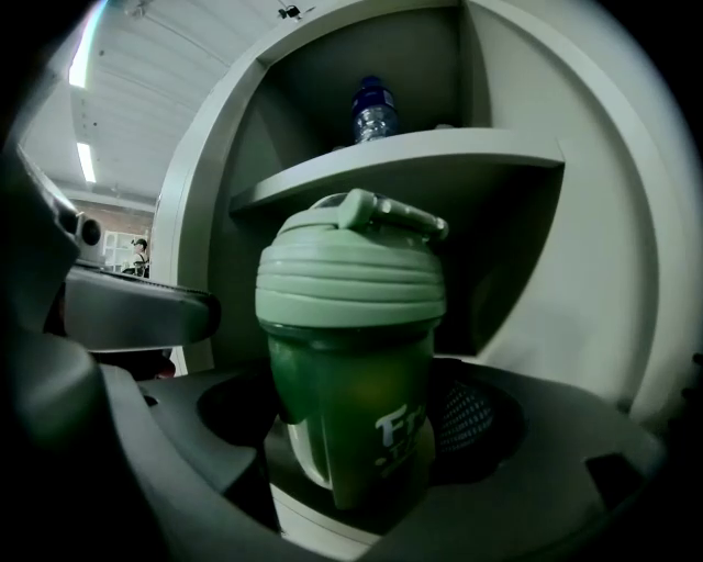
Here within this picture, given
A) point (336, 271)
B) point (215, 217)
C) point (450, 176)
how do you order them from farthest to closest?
point (215, 217), point (450, 176), point (336, 271)

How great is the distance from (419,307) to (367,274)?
28mm

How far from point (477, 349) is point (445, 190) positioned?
23.3 cm

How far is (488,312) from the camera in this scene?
189 mm

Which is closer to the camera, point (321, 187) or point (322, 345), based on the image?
point (322, 345)

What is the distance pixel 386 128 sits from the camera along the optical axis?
0.14m

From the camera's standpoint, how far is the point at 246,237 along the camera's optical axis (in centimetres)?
17.6

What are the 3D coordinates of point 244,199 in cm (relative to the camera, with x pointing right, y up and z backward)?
(-10.9, 8.1, -13.9)

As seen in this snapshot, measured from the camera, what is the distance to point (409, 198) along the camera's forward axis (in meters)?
0.14

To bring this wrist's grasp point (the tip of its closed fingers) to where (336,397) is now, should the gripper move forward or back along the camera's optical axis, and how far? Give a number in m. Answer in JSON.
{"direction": "back", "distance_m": 0.043}

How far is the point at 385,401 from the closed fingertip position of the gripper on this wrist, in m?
0.05

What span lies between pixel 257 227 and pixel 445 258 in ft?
1.23

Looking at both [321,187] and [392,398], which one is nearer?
[392,398]

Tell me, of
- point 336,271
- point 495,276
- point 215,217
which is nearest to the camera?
point 336,271

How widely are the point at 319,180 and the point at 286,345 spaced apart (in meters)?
0.11

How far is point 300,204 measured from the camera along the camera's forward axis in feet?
0.50

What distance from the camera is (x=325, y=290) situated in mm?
61

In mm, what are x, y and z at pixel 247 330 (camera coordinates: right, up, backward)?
(-128, -62, -178)

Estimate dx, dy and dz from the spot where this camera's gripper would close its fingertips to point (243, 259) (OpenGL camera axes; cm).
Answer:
(-12.2, 7.7, -6.8)

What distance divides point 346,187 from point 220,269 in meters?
0.15

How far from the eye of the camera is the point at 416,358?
0.244ft

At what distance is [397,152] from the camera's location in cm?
8.2

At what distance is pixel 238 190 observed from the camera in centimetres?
16.0

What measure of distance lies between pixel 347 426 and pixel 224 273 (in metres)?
0.18

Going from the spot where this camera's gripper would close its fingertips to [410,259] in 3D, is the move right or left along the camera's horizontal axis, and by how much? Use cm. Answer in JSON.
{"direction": "right", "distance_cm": 3.2}

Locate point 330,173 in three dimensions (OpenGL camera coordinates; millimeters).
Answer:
(-15, 71, -100)
